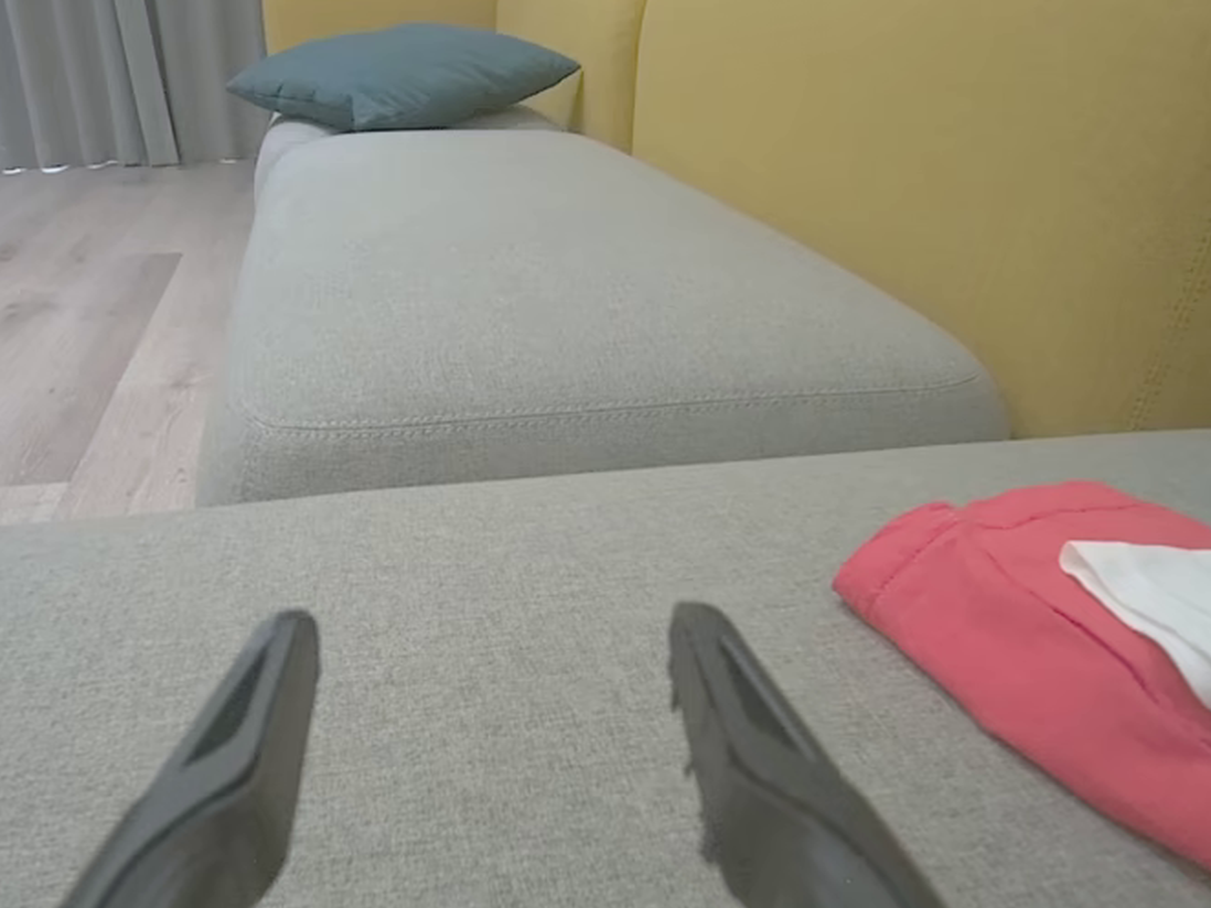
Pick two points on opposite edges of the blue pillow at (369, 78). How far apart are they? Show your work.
Physical span ≈ 65.6 cm
Edge pixels: (229, 85), (578, 69)
Span in pixels = √((578 − 229)² + (85 − 69)²) = 349 px
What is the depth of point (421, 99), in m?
1.48
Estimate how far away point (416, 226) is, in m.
0.83
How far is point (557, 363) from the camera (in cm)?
58.2
